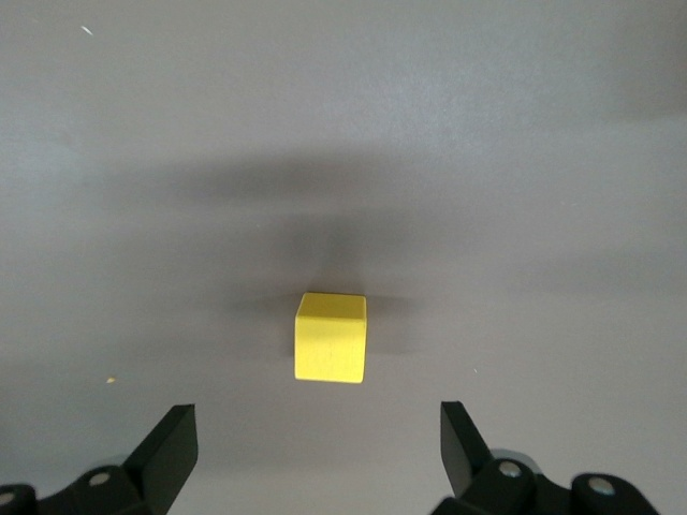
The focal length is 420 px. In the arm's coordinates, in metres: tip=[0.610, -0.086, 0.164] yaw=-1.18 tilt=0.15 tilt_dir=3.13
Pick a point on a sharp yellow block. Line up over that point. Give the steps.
Sharp yellow block: at (330, 319)
Going straight down, the gripper lands at: (343, 280)
Gap right in the image ≈ -0.006 m
Gap up in the image ≈ -0.013 m
Image right, in the arm's axes = (cos(yaw), sin(yaw)) = (cos(-1.18), sin(-1.18)) = (0.381, -0.925)
Image up, in the arm's axes = (-sin(yaw), cos(yaw)) = (0.925, 0.381)
Move = gap right × image right + gap up × image up = -0.006 × (0.381, -0.925) + (-0.013) × (0.925, 0.381) = (-0.014, 0.001) m
New position = tip + move = (0.610, -0.086) + (-0.014, 0.001) = (0.596, -0.085) m
Length of the move = √((-0.014)² + 0.001²) = 0.014 m
Lined up already (within 0.02 m)? 0.014 < 0.02, so yes
